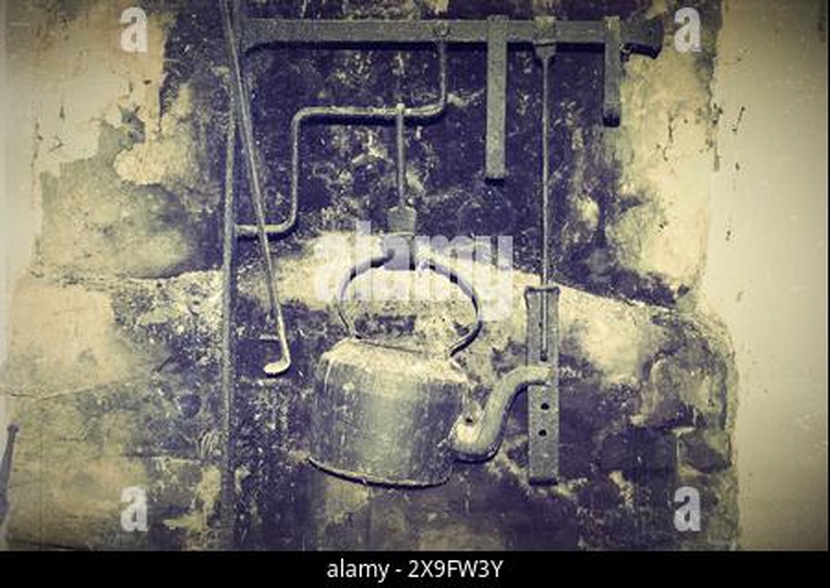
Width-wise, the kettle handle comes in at 0.23 metres.
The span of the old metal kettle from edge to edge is 0.38 metres.
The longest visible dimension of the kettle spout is 0.19 metres.
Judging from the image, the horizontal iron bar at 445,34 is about 0.70 metres long.
